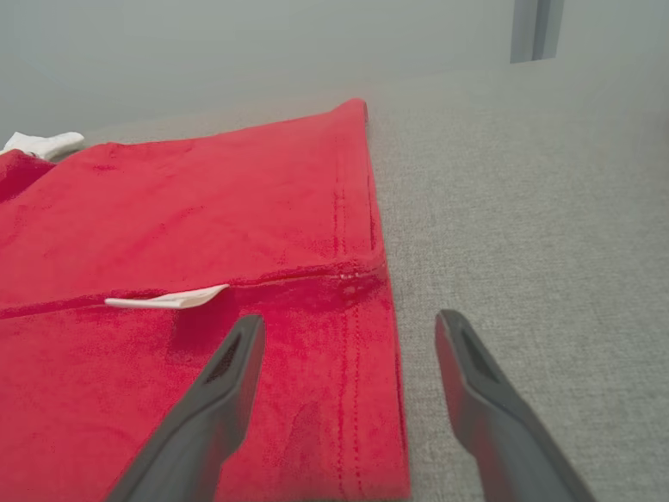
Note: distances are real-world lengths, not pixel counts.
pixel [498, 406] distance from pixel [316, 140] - 21 cm
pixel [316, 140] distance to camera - 26 cm
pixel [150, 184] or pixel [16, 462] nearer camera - Pixel [16, 462]
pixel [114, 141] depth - 34 cm
